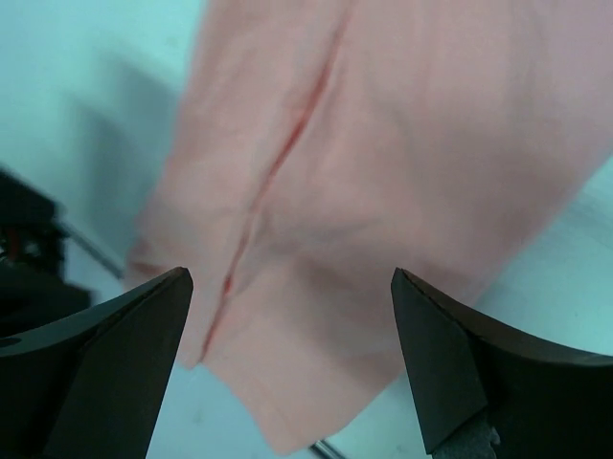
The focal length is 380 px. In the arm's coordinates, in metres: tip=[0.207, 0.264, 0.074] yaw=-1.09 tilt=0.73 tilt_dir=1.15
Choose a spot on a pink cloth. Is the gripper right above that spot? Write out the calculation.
Pink cloth: at (360, 139)
Going straight down, the gripper lands at: (354, 230)
Gap right in the picture: about 0.002 m
Gap up in the picture: about 0.049 m
Picture right, in the arm's axes = (cos(yaw), sin(yaw)) = (cos(-1.09), sin(-1.09)) = (0.462, -0.887)
Picture up, in the arm's axes = (-sin(yaw), cos(yaw)) = (0.887, 0.462)
Move = gap right * picture right + gap up * picture up = 0.002 * (0.462, -0.887) + 0.049 * (0.887, 0.462) = (0.044, 0.021) m
Goal = tip + move = (0.207, 0.264) + (0.044, 0.021) = (0.251, 0.285) m
Length of the move = sqrt(0.044^2 + 0.021^2) = 0.049 m
Lined up (within 0.02 m)? 0.049 >= 0.02, so no
